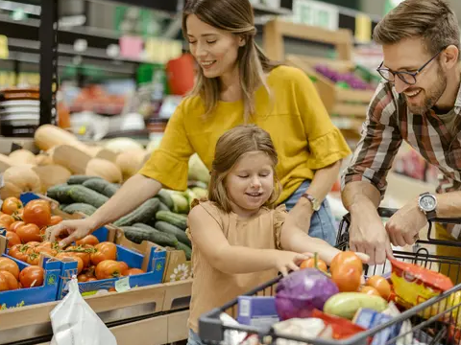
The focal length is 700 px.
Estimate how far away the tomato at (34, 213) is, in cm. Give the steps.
Opposite edges: (22, 213), (51, 213)
Actual size ≈ 12.7 cm
Size in the image = 51 − 22 = 29 px
Depth = focal length × actual size ÷ size in the image = 700 × 12.7 ÷ 29 = 306.6 cm
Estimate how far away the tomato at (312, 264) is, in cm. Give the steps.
Opposite edges: (299, 265), (327, 269)
Actual size ≈ 6.9 cm
Size in the image = √((327 − 299)² + (269 − 265)²) = 28 px
Depth = focal length × actual size ÷ size in the image = 700 × 6.9 ÷ 28 = 172.5 cm
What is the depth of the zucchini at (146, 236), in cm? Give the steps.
Opposite edges: (123, 232), (177, 241)
Actual size ≈ 25.3 cm
Size in the image = √((177 − 123)² + (241 − 232)²) = 55 px
Depth = focal length × actual size ÷ size in the image = 700 × 25.3 ÷ 55 = 322.0 cm
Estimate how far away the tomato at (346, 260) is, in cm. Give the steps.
Opposite edges: (329, 265), (363, 263)
Actual size ≈ 7.9 cm
Size in the image = √((363 − 329)² + (265 − 263)²) = 34 px
Depth = focal length × actual size ÷ size in the image = 700 × 7.9 ÷ 34 = 162.6 cm
